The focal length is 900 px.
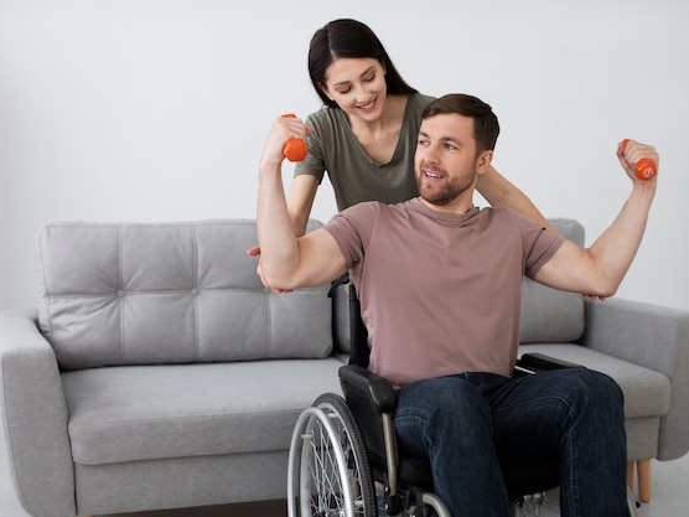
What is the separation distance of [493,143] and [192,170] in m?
1.91

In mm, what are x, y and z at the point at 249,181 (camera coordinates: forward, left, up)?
(3839, 404, 328)

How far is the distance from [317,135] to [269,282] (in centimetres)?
48

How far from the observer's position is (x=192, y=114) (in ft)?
12.3

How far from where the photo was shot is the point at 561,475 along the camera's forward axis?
1770 millimetres

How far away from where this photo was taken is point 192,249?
2.99 m

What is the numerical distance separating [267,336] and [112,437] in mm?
760

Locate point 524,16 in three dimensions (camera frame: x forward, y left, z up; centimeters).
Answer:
(421, -84, 113)

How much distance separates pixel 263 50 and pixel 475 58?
1.00 m

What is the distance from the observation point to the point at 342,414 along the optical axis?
186 centimetres

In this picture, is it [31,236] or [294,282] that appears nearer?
[294,282]

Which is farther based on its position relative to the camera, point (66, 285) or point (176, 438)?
point (66, 285)

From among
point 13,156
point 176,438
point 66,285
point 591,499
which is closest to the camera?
point 591,499

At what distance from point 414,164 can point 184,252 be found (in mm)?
1098

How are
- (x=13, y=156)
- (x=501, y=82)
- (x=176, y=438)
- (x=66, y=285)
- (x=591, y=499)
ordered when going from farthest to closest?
(x=501, y=82) → (x=13, y=156) → (x=66, y=285) → (x=176, y=438) → (x=591, y=499)

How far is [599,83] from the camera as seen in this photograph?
438 centimetres

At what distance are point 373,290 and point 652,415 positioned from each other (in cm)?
132

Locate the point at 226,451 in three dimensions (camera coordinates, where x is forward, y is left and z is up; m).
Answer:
(2.45, 0.32, -0.53)

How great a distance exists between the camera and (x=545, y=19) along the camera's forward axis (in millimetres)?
4257

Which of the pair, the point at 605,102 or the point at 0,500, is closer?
the point at 0,500

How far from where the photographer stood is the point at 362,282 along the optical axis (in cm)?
201

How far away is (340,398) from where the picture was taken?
192 centimetres

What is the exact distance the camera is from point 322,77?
2105 millimetres
